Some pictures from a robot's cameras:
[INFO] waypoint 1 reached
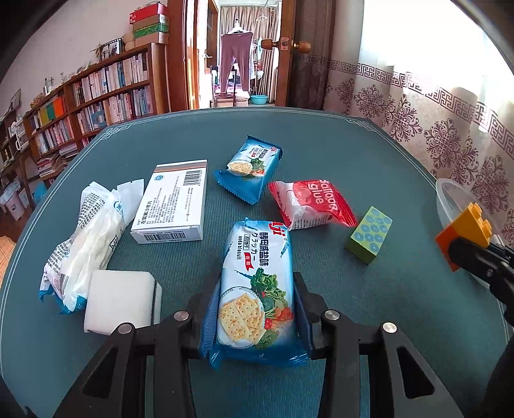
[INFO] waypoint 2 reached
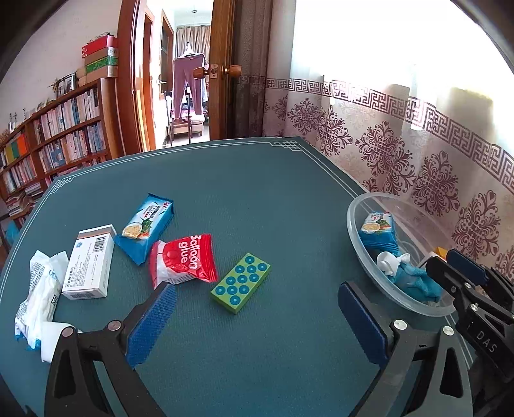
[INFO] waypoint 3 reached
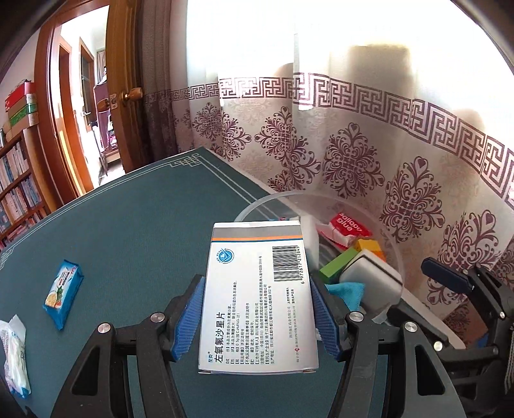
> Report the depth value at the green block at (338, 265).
0.204 meters
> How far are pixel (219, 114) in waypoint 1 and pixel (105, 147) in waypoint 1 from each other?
0.264 meters
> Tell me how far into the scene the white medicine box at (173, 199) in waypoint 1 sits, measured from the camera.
0.167 meters
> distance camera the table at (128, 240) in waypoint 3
0.263 meters
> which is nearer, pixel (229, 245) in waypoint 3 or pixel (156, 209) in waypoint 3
Pixel (229, 245) in waypoint 3
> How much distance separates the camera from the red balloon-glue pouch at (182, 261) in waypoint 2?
0.183 meters
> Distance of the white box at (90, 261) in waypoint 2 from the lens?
0.167 meters
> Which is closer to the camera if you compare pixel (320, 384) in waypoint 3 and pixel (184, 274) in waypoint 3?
Pixel (320, 384) in waypoint 3
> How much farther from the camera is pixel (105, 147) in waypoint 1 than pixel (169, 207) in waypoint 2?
0.049 meters
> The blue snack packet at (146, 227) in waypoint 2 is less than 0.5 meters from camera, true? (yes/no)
Yes
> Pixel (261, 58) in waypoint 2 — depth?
0.685 meters
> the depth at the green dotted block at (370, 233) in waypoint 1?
0.160 meters
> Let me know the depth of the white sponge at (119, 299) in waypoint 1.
0.097 meters
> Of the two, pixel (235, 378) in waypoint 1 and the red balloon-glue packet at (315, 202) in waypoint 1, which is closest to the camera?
Pixel (235, 378) in waypoint 1
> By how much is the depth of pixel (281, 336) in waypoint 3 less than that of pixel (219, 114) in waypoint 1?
0.296 meters
